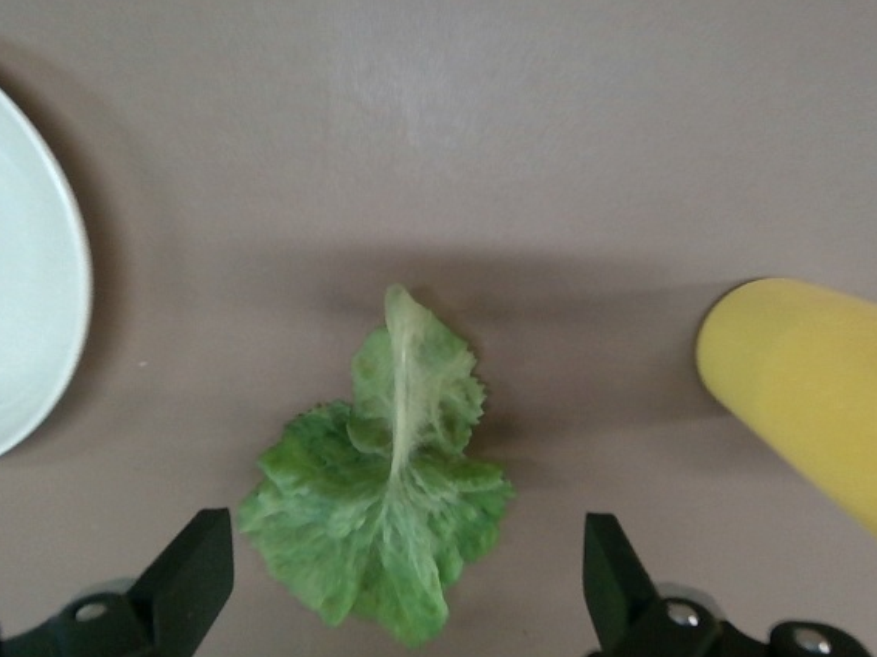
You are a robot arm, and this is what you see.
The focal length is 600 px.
Aligning with the plate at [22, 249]. Lateral correction? Vertical correction?
1) 177mm left, 75mm down 2) 177mm right, 75mm down 3) 177mm right, 75mm up 4) 177mm left, 75mm up
4)
Robot self-check: advance 200mm in gripper direction; still short of the leaf at [368, 512]?
1) Yes 2) No
2)
Compute the depth of the plate in camera coordinates.
1) 260mm 2) 536mm
1)
How far across, left or right, is the leaf at [368, 512] from the jaws?
1) 27mm left 2) 27mm right
1)
